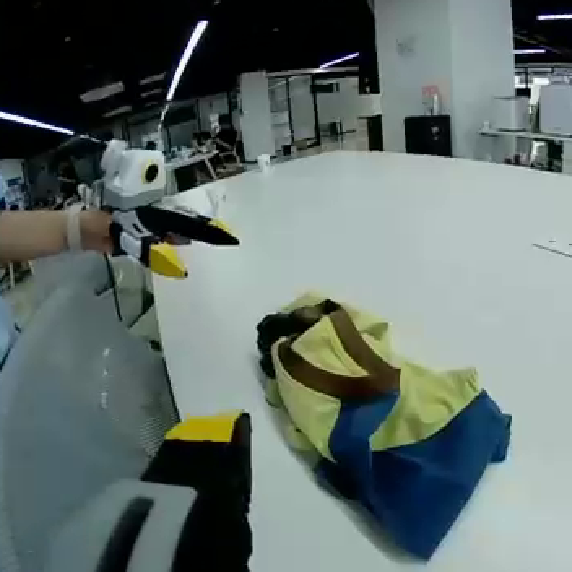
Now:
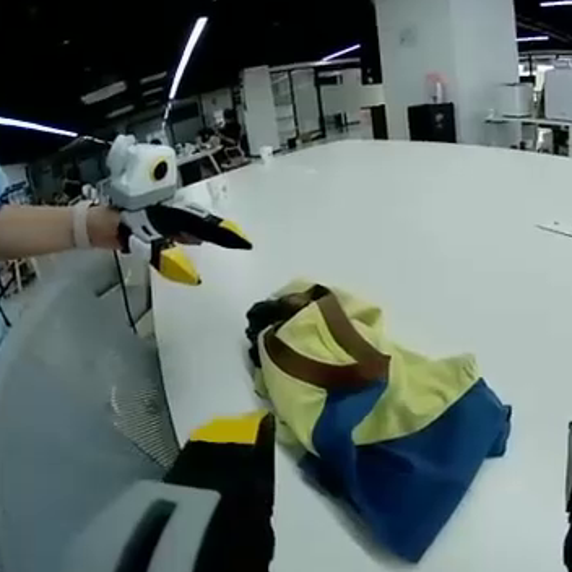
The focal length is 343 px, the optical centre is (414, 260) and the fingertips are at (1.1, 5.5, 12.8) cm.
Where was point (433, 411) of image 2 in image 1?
[440, 420]
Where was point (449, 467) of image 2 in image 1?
[455, 471]
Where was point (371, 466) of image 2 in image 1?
[384, 470]
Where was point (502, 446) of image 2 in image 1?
[504, 452]
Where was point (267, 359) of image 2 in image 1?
[281, 370]
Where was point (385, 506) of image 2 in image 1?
[398, 508]
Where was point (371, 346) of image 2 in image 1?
[382, 360]
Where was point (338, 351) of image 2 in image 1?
[351, 364]
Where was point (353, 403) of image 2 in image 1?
[366, 413]
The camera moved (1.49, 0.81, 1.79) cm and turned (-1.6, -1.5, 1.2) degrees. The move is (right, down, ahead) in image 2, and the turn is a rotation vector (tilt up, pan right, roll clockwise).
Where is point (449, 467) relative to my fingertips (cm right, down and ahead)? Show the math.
In image 1: (455, 471)
Lens distortion: too large to triangulate
Estimated depth: about 17.9 cm
Right of the camera: about 2.1 cm
Down from the camera: about 12.5 cm
Offset = (right, down, depth) - fingertips = (2.1, 12.5, 17.9) - (1.1, 5.5, 12.8) = (1.0, 7.0, 5.1) cm
If I closed now, would that point be between the fingertips? no
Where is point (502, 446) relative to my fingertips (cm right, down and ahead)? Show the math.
In image 1: (504, 452)
Lens distortion: too large to triangulate
Estimated depth: about 20.6 cm
Right of the camera: about 6.1 cm
Down from the camera: about 12.8 cm
Offset = (right, down, depth) - fingertips = (6.1, 12.8, 20.6) - (1.1, 5.5, 12.8) = (5.0, 7.3, 7.8) cm
If I closed now, would that point be between the fingertips? no
